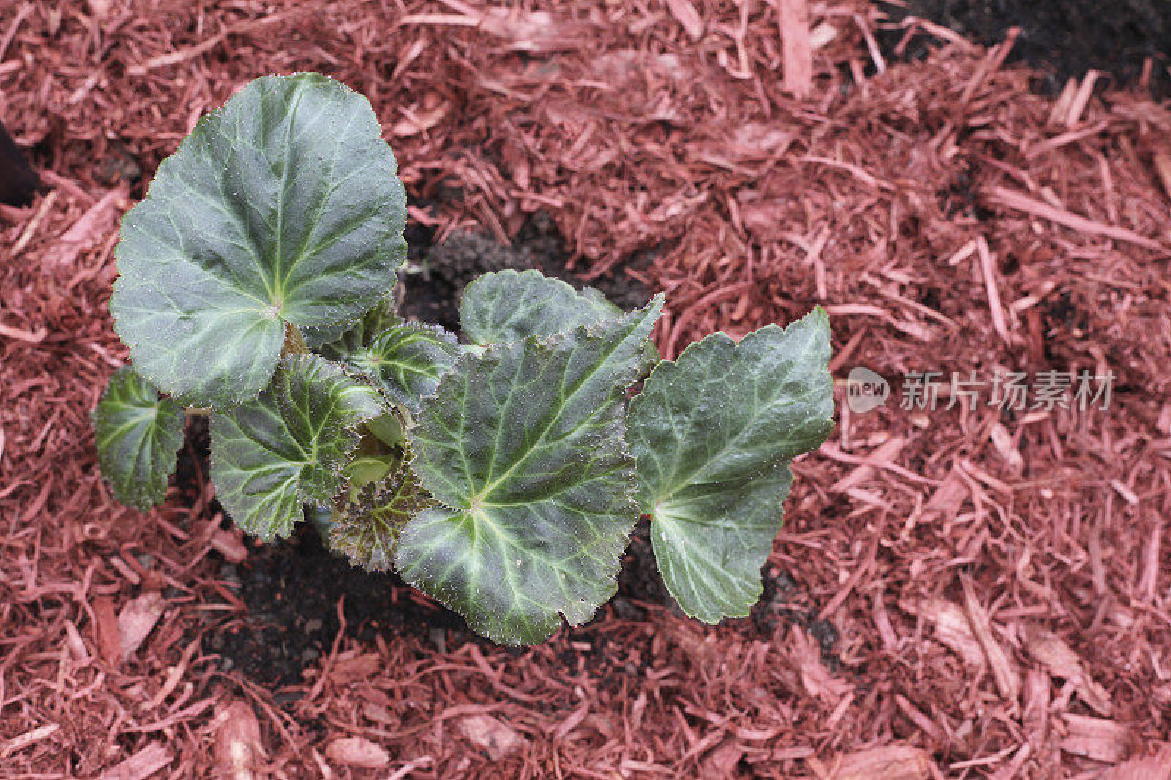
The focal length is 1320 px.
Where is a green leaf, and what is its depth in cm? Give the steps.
Position in the image: (527, 479)
Edges: (477, 631), (577, 330)
Size in the image = sqrt((577 - 477)**2 + (631 - 330)**2) = 317 px
True size ~ 9.9 cm
Depth = focal length * true size / size in the image = 1320 * 9.9 / 317 = 41.2 cm
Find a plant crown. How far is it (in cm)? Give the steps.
Position in the image: (428, 401)
Edges: (117, 249), (773, 530)
Size in the image = sqrt((773 - 117)**2 + (530 - 249)**2) = 714 px
True size ~ 23.2 cm
Depth = focal length * true size / size in the image = 1320 * 23.2 / 714 = 42.9 cm
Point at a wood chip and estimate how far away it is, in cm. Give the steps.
Position in the image: (991, 646)
Edges: (960, 577), (1016, 701)
Size in the image = sqrt((1016 - 960)**2 + (701 - 577)**2) = 136 px
True size ~ 5.7 cm
Depth = focal length * true size / size in the image = 1320 * 5.7 / 136 = 55.3 cm
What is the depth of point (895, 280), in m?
0.591
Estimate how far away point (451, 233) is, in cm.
57.5
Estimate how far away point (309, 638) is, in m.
0.530
